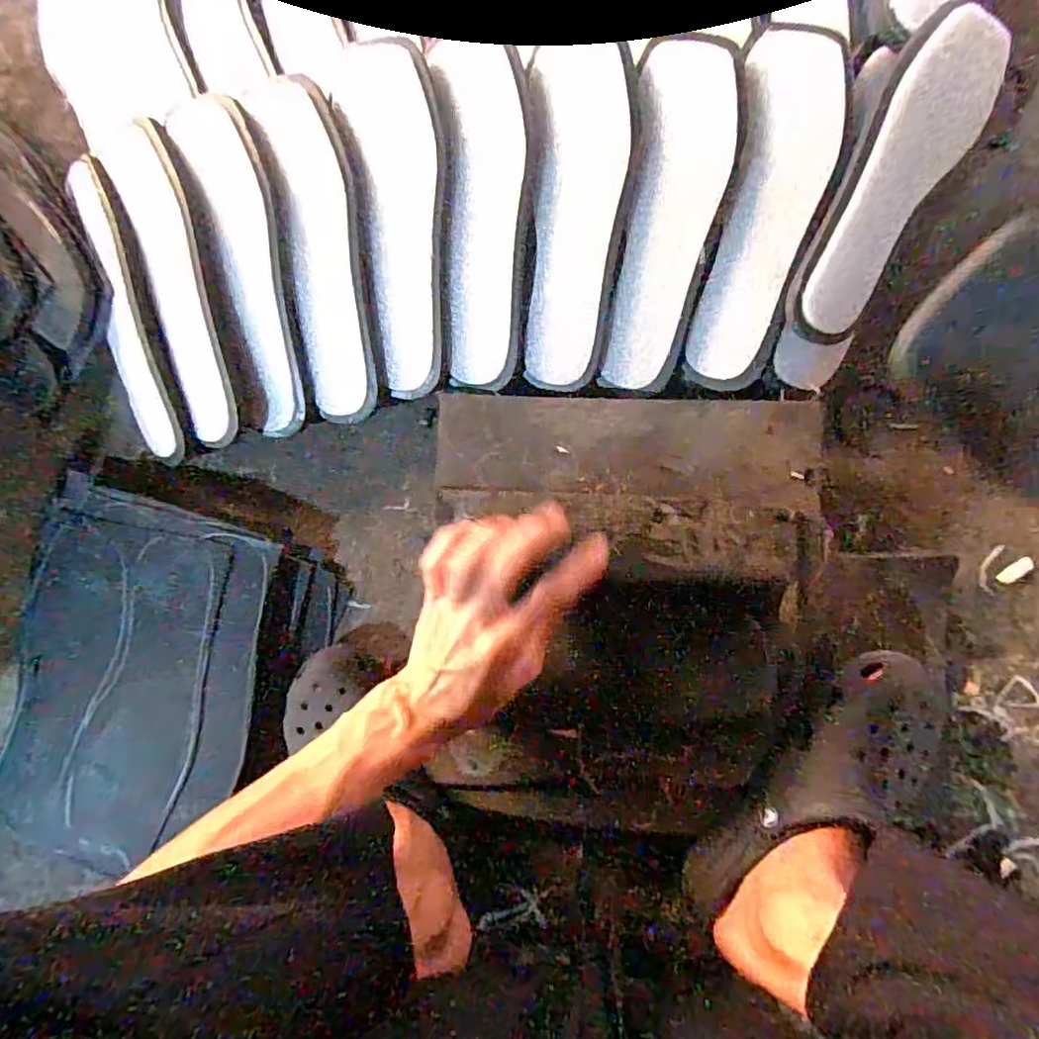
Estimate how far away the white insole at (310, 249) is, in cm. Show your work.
Endpoints: (280, 77), (362, 419)
Physical size ≈ 28.2 cm
Size in pixels = √((362 - 280)² + (419 - 77)²) = 352 px
Focal length ≈ 600 px
Depth = focal length · physical size / size in pixels = 600 · 28.2 / 352 = 48.1 cm
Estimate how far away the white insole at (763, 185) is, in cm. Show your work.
Endpoints: (809, 29), (734, 390)
Physical size ≈ 27.5 cm
Size in pixels = √((809 - 734)² + (390 - 29)²) = 369 px
Depth = focal length · physical size / size in pixels = 600 · 27.5 / 369 = 44.7 cm
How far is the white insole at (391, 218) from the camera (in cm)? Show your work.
Endpoints: (366, 43), (434, 389)
Physical size ≈ 27.9 cm
Size in pixels = √((434 - 366)² + (389 - 43)²) = 353 px
Depth = focal length · physical size / size in pixels = 600 · 27.9 / 353 = 47.4 cm
